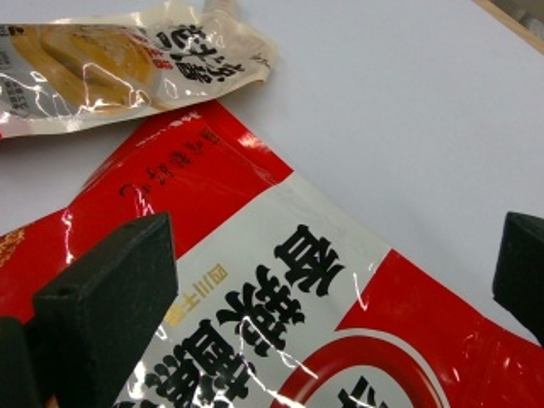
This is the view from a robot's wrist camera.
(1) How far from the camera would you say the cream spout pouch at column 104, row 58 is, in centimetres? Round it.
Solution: I'd say 16 centimetres.
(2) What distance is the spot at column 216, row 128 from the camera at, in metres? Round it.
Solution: The depth is 0.17 metres.
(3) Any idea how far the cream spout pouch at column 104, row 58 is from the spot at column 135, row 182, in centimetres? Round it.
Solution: Roughly 7 centimetres.
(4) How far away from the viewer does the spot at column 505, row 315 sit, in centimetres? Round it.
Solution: Estimated at 16 centimetres.
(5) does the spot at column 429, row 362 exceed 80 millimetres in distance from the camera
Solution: Yep
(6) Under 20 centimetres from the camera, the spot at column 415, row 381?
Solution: Yep
